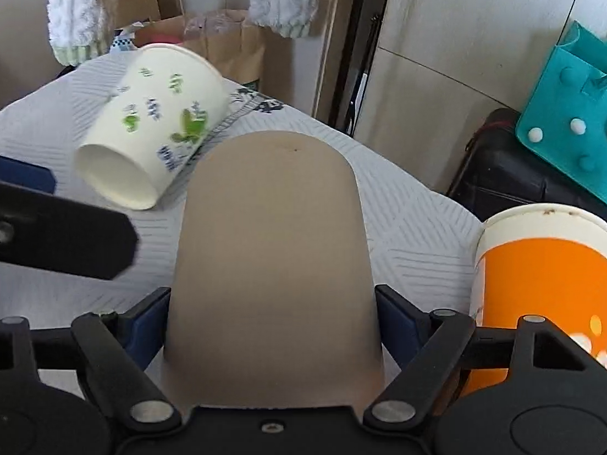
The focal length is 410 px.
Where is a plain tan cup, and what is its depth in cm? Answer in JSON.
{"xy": [271, 257], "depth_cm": 11.5}
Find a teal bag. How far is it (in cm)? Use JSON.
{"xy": [606, 143], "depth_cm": 46.9}
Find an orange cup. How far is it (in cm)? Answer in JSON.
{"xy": [547, 290], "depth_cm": 13.4}
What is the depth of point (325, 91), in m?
1.16
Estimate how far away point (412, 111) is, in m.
0.88
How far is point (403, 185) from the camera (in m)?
0.26
